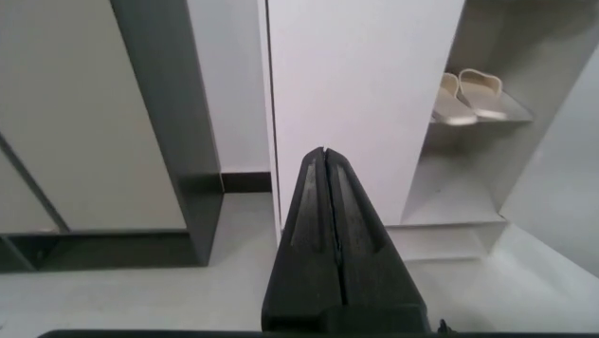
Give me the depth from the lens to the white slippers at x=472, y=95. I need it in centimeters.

roughly 59.6 cm

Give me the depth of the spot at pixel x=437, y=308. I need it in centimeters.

roughly 65.0 cm

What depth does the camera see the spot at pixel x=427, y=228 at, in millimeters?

roughly 741 mm

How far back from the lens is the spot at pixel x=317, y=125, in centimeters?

roughly 48.5 cm

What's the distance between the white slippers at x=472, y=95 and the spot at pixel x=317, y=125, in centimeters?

roughly 32.6 cm

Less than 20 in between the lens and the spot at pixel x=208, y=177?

nope

